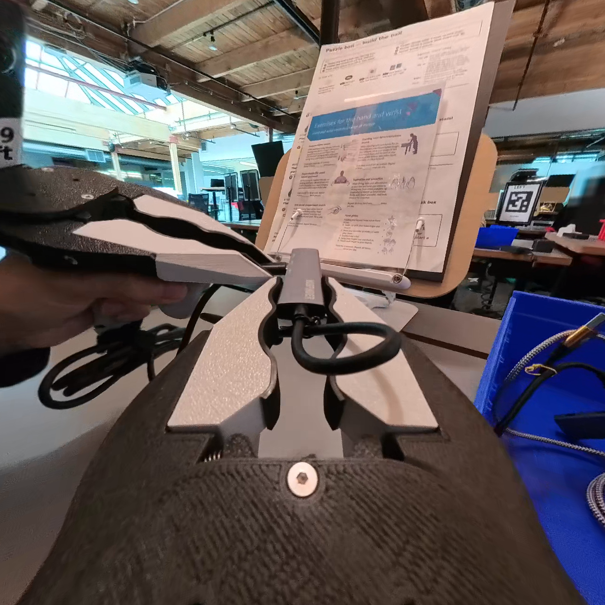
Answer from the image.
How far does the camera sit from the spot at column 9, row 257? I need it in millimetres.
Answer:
~136 mm
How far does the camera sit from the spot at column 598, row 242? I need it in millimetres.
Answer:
~1263 mm
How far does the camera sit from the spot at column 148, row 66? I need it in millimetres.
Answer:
~4106 mm
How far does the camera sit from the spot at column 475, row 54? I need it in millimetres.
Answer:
~366 mm
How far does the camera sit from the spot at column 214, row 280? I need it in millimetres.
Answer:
~149 mm
